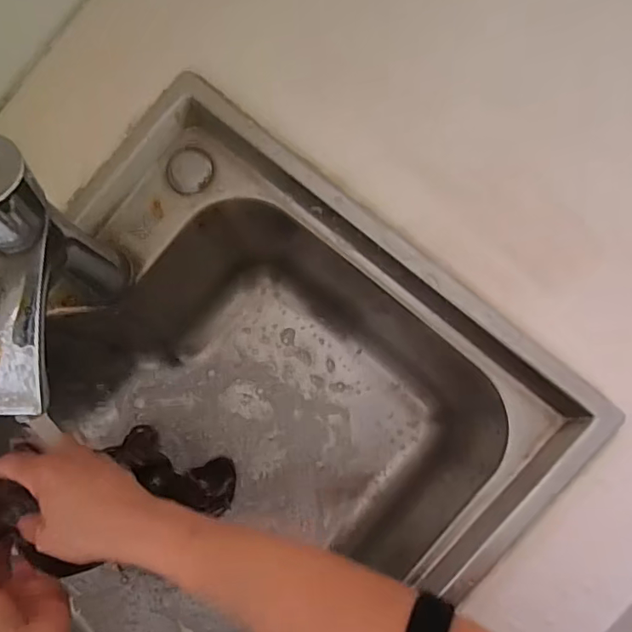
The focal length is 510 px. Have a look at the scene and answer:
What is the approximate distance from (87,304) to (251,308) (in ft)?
0.714

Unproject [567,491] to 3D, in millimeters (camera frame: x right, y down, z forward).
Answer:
(182, 129, 378)

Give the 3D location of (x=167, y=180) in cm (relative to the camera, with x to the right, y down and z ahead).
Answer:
(-12.6, -11.1, 44.2)

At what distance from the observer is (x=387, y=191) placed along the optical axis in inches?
17.25

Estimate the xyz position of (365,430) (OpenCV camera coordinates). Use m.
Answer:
(0.055, 0.134, 0.583)

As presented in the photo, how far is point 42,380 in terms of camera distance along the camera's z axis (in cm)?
29.3

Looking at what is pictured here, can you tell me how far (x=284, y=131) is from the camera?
45.3 cm

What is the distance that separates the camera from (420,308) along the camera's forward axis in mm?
422

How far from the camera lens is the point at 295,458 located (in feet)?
1.903

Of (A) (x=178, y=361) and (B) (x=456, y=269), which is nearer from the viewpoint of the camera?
(B) (x=456, y=269)

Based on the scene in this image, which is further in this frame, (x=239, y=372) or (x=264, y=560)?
(x=239, y=372)

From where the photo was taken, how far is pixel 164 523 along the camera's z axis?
0.986ft

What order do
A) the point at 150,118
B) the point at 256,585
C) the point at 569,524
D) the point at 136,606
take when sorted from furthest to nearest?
1. the point at 136,606
2. the point at 150,118
3. the point at 569,524
4. the point at 256,585

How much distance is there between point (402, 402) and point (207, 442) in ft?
0.758

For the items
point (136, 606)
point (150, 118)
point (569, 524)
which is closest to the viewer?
point (569, 524)

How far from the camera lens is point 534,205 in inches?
16.86

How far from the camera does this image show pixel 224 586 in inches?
11.47

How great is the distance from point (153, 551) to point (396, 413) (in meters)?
0.346

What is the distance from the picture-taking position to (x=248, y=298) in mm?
618

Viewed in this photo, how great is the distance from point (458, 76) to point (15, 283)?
37.8 centimetres

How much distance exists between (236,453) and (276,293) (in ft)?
0.635

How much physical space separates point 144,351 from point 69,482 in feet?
1.004

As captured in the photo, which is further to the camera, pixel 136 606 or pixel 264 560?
pixel 136 606
